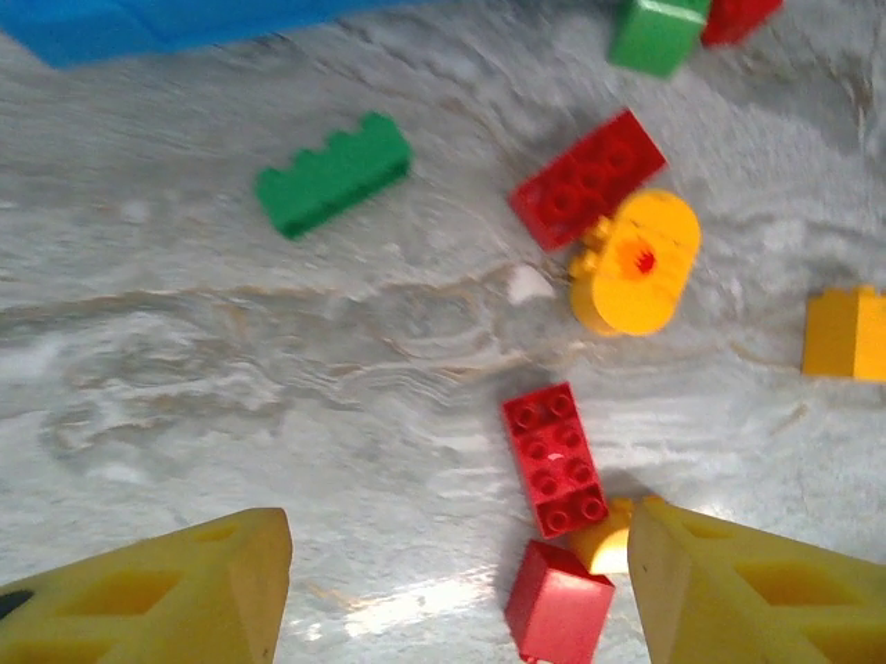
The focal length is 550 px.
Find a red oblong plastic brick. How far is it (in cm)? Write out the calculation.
Position in the image: (583, 186)
Edge pixels: (528, 227), (649, 137)
Span in the image = sqrt((649 - 528)^2 + (227 - 137)^2) = 151 px
True span ≈ 6.7 cm
Depth = focal length * true span / span in the image = 550 * 6.7 / 151 = 24.4 cm
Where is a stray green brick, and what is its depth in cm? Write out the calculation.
Position in the image: (327, 180)
Edge pixels: (267, 211), (402, 137)
Span in the image = sqrt((402 - 267)^2 + (211 - 137)^2) = 154 px
True span ≈ 6.2 cm
Depth = focal length * true span / span in the image = 550 * 6.2 / 154 = 22.1 cm
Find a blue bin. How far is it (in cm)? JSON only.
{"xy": [69, 33], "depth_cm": 19.3}
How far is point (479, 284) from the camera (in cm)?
25.4
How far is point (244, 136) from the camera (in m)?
0.243
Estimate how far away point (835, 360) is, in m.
0.250
